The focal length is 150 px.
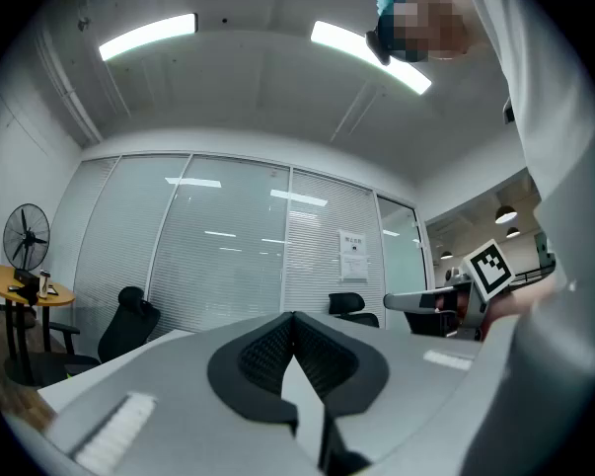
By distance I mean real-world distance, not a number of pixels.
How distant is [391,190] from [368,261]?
1.320 meters

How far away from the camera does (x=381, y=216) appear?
1791 millimetres

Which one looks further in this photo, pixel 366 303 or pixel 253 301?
pixel 366 303

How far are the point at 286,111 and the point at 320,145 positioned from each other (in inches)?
34.96

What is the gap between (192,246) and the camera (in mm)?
1072

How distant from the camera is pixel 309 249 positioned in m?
1.333

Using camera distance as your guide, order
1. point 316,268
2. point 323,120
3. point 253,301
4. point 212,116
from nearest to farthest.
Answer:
point 253,301 → point 316,268 → point 212,116 → point 323,120

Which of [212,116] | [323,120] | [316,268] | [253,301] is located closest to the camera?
[253,301]

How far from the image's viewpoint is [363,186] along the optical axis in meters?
1.803

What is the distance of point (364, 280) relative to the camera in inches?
54.41

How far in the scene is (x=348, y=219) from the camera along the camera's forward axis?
61.79 inches

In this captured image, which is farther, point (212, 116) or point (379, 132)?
point (379, 132)

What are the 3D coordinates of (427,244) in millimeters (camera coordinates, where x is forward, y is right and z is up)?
(1879, 2011, -92)

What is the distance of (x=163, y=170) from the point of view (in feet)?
3.909

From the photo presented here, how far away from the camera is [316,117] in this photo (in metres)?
2.005

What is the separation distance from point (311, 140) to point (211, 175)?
1402 mm

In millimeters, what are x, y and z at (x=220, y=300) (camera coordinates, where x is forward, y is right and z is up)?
(1006, -585, -478)

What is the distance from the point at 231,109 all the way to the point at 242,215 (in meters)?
1.902

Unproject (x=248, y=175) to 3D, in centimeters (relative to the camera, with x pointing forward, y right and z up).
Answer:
(142.3, -50.5, 64.6)

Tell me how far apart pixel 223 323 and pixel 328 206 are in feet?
4.728

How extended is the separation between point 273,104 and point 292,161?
1279mm

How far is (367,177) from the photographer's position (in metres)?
1.937

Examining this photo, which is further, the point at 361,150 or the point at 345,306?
the point at 361,150
